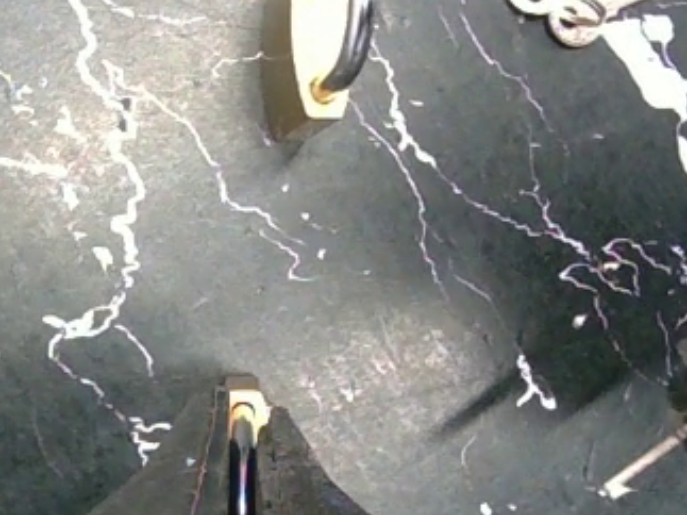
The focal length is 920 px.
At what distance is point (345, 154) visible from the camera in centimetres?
21.2

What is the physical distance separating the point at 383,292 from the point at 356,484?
45 millimetres

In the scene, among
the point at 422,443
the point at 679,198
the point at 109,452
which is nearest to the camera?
the point at 109,452

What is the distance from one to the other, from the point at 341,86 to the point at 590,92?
80 mm

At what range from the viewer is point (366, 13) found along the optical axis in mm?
178

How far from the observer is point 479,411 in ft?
0.720

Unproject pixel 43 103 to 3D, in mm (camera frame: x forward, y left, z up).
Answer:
(194, 64, 33)

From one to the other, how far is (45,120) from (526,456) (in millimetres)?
135

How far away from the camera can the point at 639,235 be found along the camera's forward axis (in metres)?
0.232

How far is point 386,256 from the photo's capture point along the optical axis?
0.214 m

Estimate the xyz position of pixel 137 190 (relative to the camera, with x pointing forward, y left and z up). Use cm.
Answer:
(19.9, 4.5, 1.4)

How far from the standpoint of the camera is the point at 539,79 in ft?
0.740

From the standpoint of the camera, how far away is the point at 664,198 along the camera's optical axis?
234 mm

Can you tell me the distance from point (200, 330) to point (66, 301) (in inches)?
1.17

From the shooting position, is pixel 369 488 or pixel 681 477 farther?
pixel 681 477

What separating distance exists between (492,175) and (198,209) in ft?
0.229

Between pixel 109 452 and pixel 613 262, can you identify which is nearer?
pixel 109 452

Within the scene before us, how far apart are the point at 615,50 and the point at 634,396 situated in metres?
0.084

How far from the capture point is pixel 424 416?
8.48 inches

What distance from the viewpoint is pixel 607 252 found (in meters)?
0.230

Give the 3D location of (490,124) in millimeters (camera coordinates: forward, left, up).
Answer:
(222, -34, 31)

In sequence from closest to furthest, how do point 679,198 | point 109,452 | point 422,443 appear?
point 109,452
point 422,443
point 679,198
